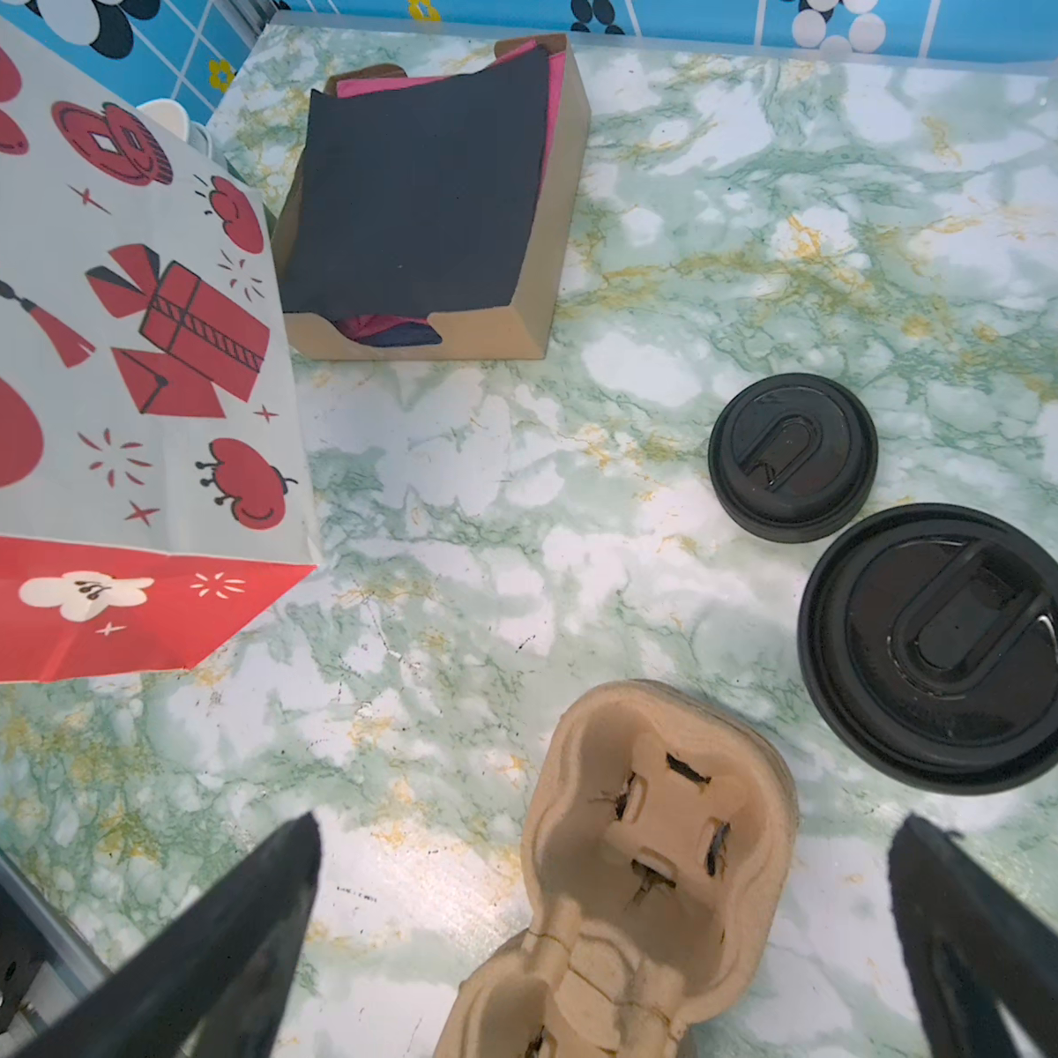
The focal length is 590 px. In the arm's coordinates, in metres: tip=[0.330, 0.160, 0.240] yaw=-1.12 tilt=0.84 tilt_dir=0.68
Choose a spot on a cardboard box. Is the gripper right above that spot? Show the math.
Cardboard box: pixel (422, 334)
Spot straight below the gripper: (688, 786)
Offset right in the image ≈ -0.166 m
Offset up in the image ≈ 0.258 m
Image right, in the arm's axes = (cos(yaw), sin(yaw)) = (cos(-1.12), sin(-1.12)) = (0.436, -0.900)
Image up, in the arm's axes = (-sin(yaw), cos(yaw)) = (0.900, 0.436)
Move = offset right × image right + offset up × image up = -0.166 × (0.436, -0.900) + 0.258 × (0.900, 0.436) = (0.160, 0.262) m
New position = tip + move = (0.330, 0.160) + (0.160, 0.262) = (0.490, 0.422) m
Length of the move = √(0.160² + 0.262²) = 0.307 m
Lined up (within 0.02 m)? 0.307 ≥ 0.02, so no
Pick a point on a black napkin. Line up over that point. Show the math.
Black napkin: pixel (422, 201)
Spot straight below the gripper: (688, 786)
Offset right in the image ≈ -0.163 m
Offset up in the image ≈ 0.342 m
Image right, in the arm's axes = (cos(yaw), sin(yaw)) = (cos(-1.12), sin(-1.12)) = (0.436, -0.900)
Image up, in the arm's axes = (-sin(yaw), cos(yaw)) = (0.900, 0.436)
Move = offset right × image right + offset up × image up = -0.163 × (0.436, -0.900) + 0.342 × (0.900, 0.436) = (0.237, 0.296) m
New position = tip + move = (0.330, 0.160) + (0.237, 0.296) = (0.567, 0.456) m
Length of the move = √(0.237² + 0.296²) = 0.379 m
Lined up before moving (within 0.02 m)? 0.379 ≥ 0.02, so no
